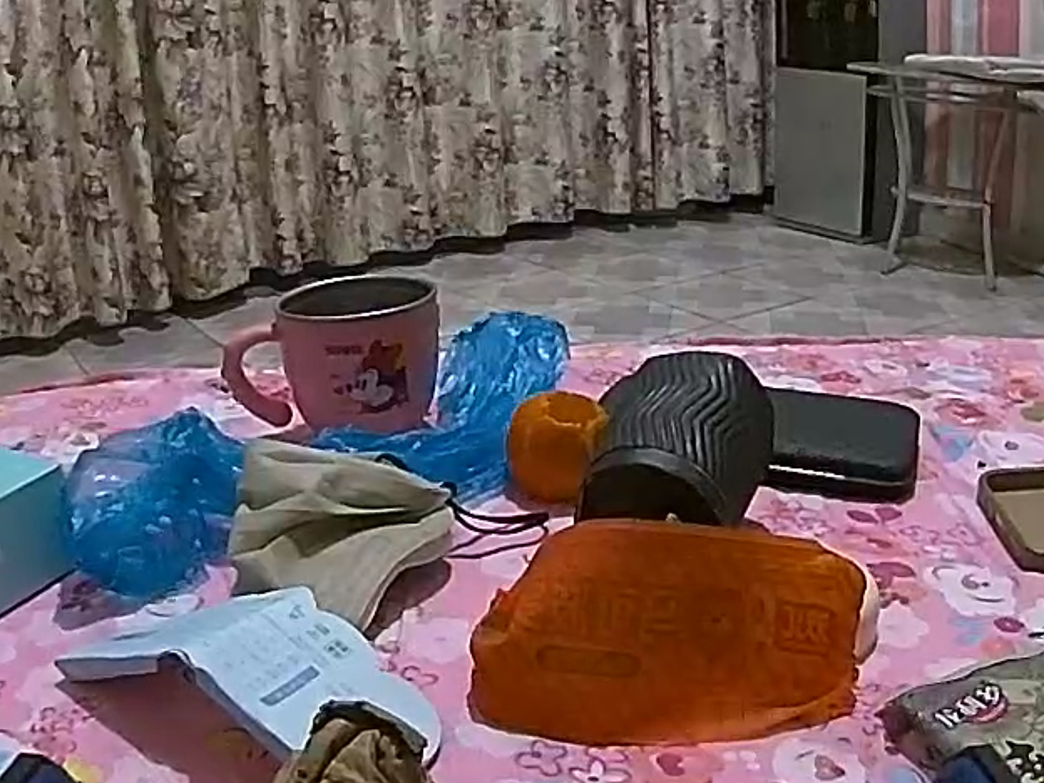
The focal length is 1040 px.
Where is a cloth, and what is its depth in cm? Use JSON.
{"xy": [335, 522], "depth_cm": 37.4}
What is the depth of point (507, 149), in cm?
277.6
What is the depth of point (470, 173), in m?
2.746
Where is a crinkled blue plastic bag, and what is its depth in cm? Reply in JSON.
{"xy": [149, 501], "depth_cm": 38.5}
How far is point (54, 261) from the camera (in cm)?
222.2
